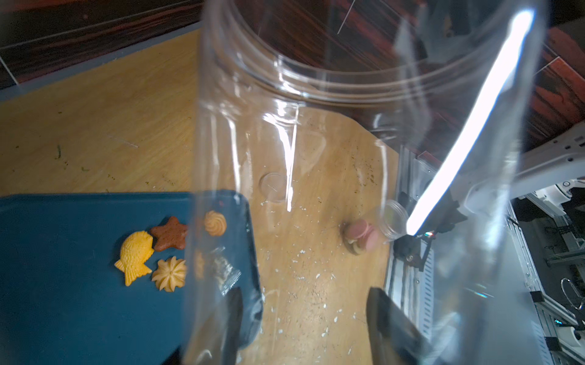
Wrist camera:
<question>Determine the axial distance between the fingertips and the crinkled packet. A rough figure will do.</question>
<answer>~17 cm</answer>
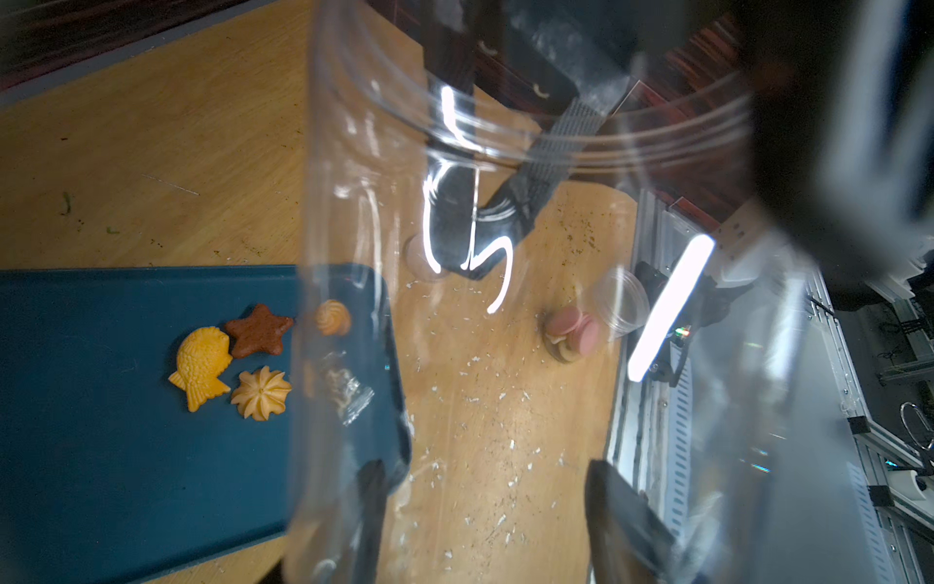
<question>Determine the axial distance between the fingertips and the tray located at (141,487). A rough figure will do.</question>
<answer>~9 cm</answer>
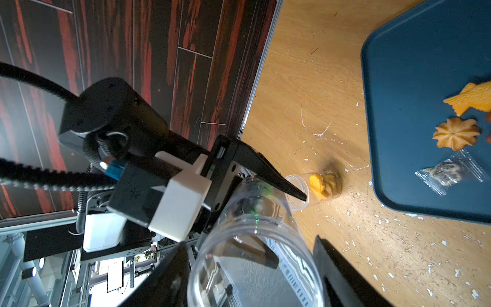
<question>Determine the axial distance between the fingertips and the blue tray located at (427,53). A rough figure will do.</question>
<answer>~24 cm</answer>
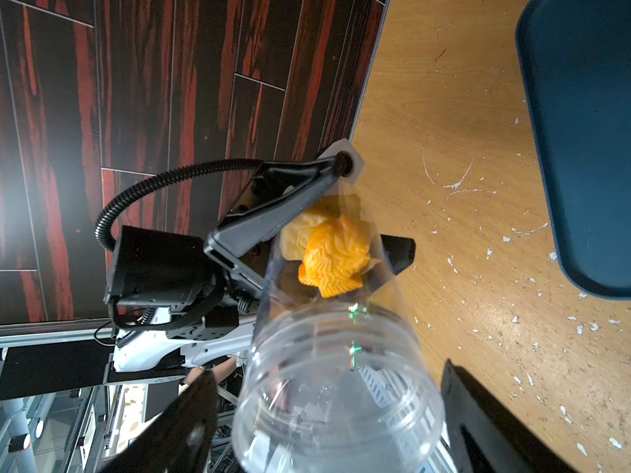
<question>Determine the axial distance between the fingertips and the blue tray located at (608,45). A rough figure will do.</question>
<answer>~23 cm</answer>
